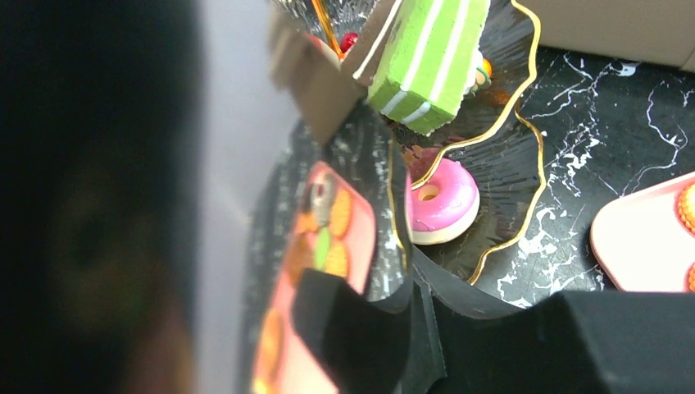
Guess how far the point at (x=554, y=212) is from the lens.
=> About 0.265 meters.
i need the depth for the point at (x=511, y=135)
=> About 0.263 meters.
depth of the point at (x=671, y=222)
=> About 0.238 meters.
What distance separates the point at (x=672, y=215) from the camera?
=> About 0.239 meters.
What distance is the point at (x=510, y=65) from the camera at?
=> About 0.165 meters.
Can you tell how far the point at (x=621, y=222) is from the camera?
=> About 0.244 meters.
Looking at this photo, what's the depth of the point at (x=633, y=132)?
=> About 0.280 meters.
